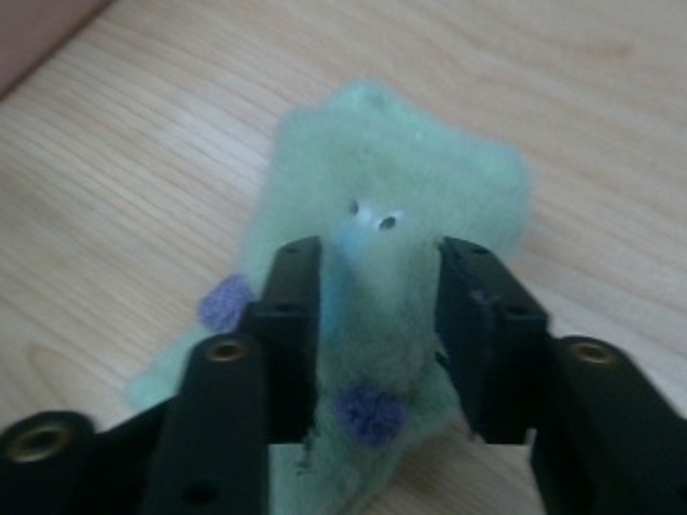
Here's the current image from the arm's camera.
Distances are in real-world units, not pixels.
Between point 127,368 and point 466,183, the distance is 118 millimeters.
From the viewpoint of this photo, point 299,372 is 73 millimeters away.
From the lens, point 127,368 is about 147 millimeters away.
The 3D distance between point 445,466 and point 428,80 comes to 143 millimeters.
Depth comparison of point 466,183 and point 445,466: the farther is point 445,466.
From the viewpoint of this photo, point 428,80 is 189 millimeters away.
